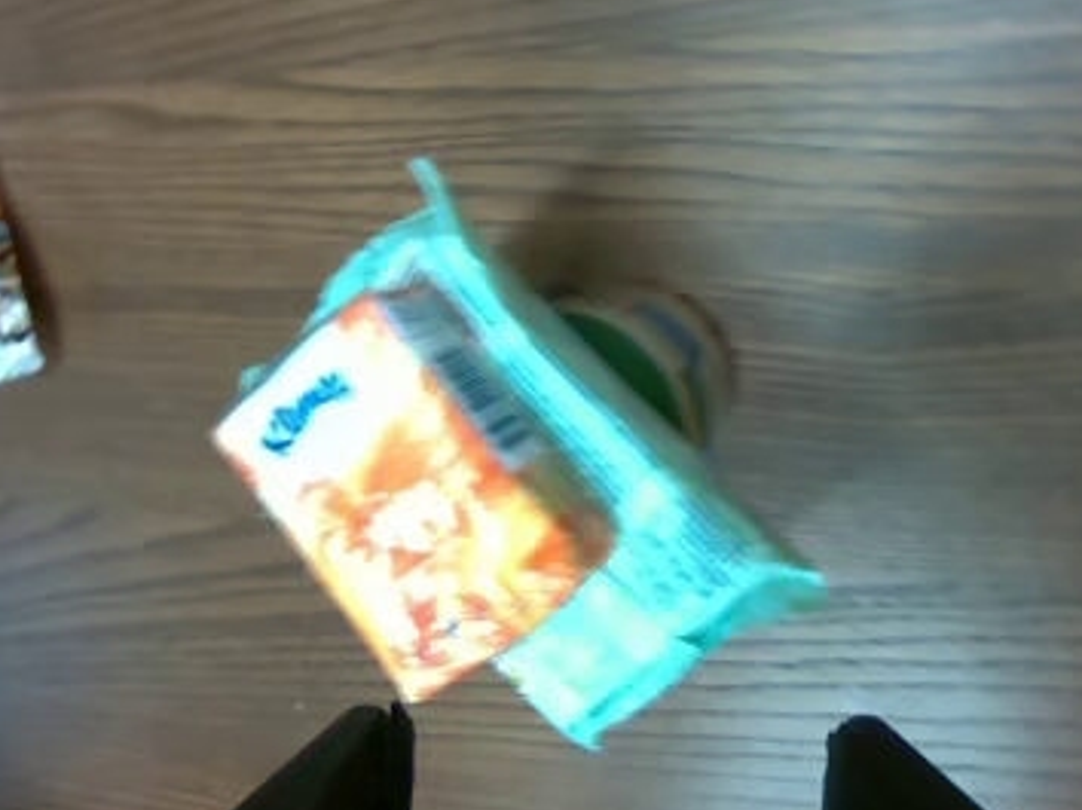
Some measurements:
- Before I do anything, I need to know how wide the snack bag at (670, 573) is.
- 7.7 centimeters
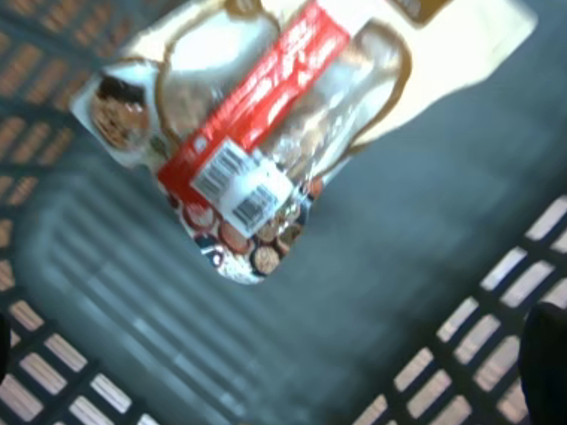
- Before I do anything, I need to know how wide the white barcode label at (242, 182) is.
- 4.4 centimeters
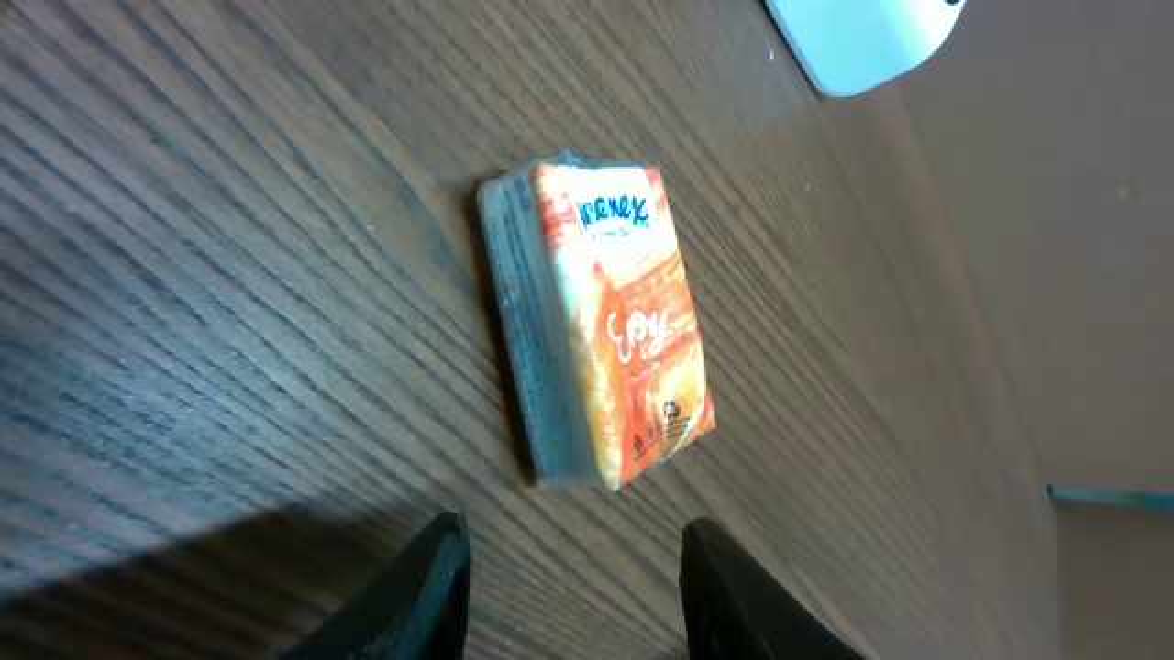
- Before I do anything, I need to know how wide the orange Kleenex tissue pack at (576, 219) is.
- 4.9 centimeters
